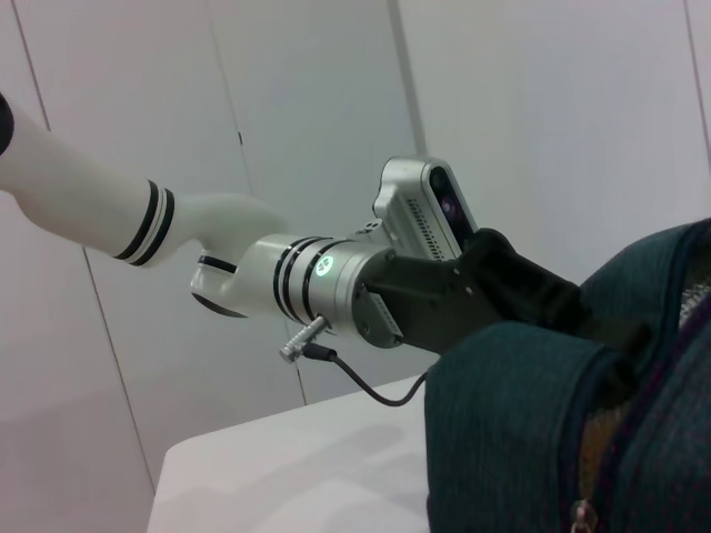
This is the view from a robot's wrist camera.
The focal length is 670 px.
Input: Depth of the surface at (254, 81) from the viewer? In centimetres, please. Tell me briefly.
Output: The camera is separated from the surface at (254, 81) by 146 centimetres.
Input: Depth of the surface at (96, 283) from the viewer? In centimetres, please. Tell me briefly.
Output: The camera is separated from the surface at (96, 283) by 152 centimetres.
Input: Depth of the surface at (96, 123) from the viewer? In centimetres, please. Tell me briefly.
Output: The camera is separated from the surface at (96, 123) by 147 centimetres.
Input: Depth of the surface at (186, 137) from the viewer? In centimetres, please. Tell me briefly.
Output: The camera is separated from the surface at (186, 137) by 147 centimetres.
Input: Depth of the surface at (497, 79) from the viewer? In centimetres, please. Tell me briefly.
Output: The camera is separated from the surface at (497, 79) by 105 centimetres.
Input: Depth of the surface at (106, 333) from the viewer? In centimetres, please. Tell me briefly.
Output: The camera is separated from the surface at (106, 333) by 153 centimetres.
